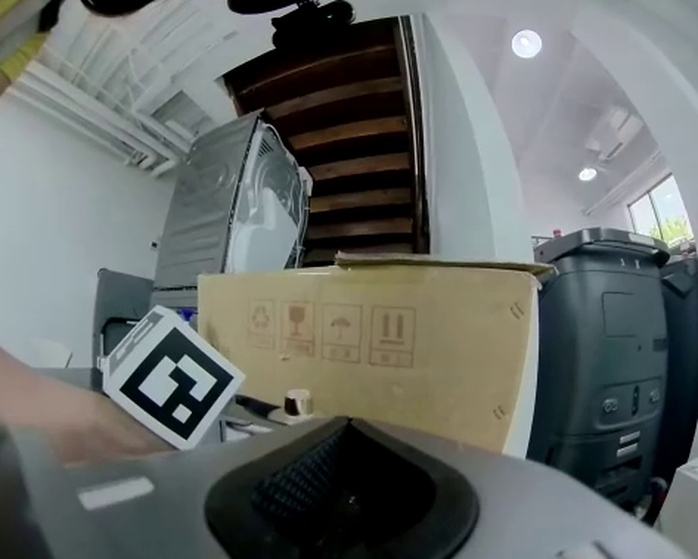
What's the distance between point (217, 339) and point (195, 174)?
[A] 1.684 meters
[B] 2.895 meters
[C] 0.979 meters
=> [C] 0.979 meters
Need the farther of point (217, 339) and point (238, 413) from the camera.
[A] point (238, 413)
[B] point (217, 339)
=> [B] point (217, 339)
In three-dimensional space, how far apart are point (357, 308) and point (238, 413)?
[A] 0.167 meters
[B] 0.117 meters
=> [A] 0.167 meters
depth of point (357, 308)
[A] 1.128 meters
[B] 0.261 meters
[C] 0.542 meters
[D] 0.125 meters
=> [B] 0.261 meters
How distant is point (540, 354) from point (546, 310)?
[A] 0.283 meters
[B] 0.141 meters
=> [B] 0.141 meters
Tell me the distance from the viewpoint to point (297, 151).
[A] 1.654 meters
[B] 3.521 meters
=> [A] 1.654 meters
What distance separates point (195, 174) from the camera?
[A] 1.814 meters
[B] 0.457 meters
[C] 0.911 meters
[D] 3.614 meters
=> [C] 0.911 meters
